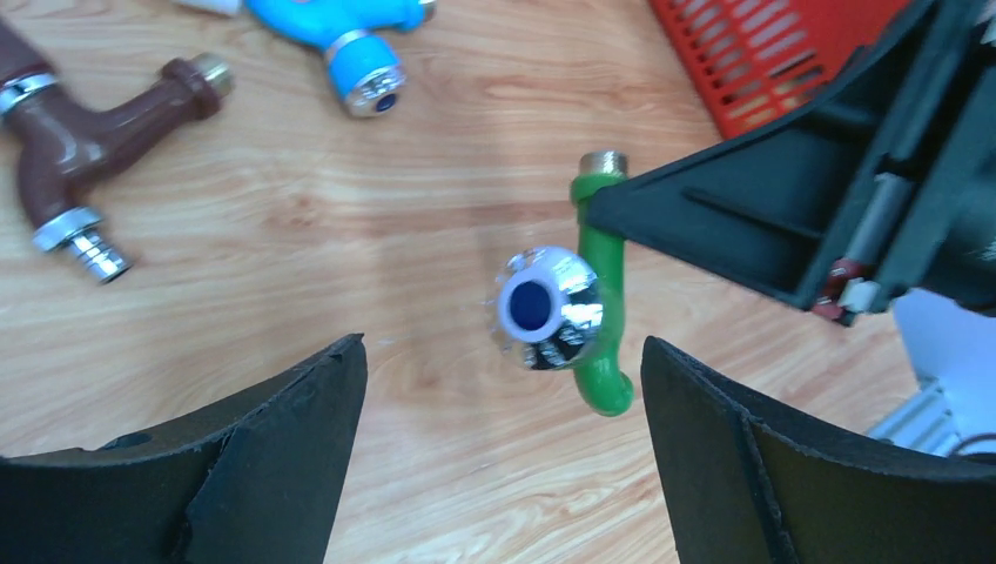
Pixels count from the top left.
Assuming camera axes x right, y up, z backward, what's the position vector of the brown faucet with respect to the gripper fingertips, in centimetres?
-16.8, 7.5, -5.2
